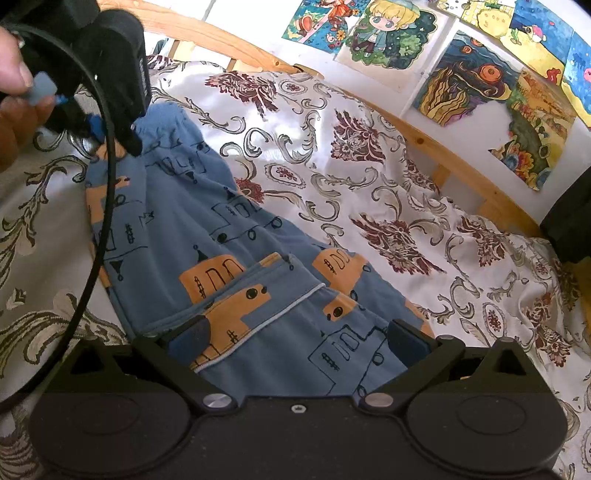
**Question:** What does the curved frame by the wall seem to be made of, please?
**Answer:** Light-coloured wood

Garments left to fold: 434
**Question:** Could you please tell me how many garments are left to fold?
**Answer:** 434 garments

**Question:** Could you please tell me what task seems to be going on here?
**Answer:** A blue printed garment seems to be being folded or laid out on a bed.

**Question:** distance from camera to the spot at (280, 314)? [m] Roughly is fine.
**Answer:** Somewhere near 0.17 metres.

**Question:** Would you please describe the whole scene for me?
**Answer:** A blue garment with orange and dark printed shapes lies on a pale bedspread with a floral and scroll pattern. A curved wooden frame runs along the far side of the bed, and colourful pictures hang on the white wall behind it. Black gripper parts are in the foreground, and a hand is partly visible at the upper left.

